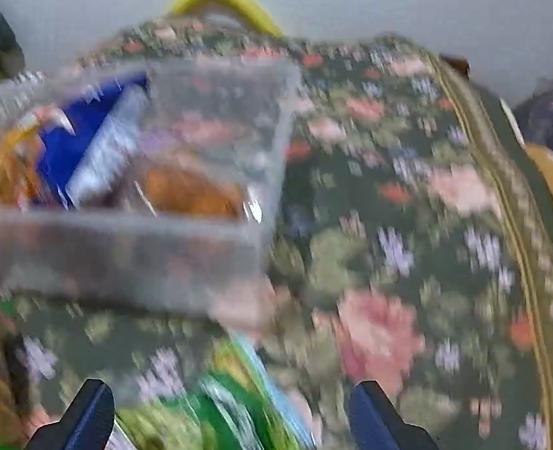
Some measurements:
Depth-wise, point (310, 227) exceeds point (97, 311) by five centimetres.
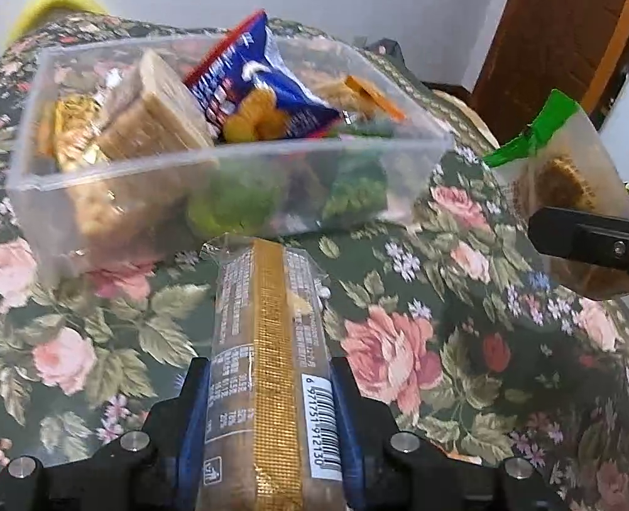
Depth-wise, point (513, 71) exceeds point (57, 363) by one hundred fifty-nine centimetres.
